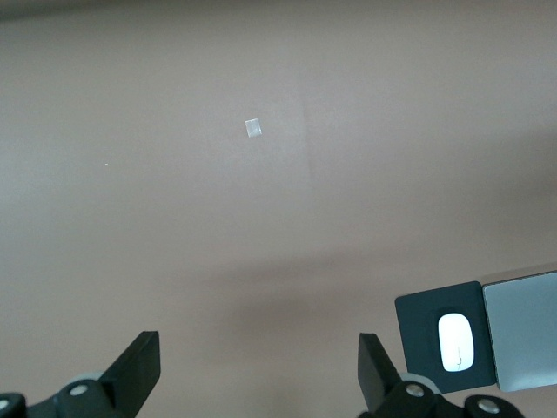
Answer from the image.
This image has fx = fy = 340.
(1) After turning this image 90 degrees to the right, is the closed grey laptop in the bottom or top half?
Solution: bottom
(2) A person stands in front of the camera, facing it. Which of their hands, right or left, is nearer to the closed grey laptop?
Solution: left
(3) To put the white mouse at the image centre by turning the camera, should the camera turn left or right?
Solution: right
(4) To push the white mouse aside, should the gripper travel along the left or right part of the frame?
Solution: right
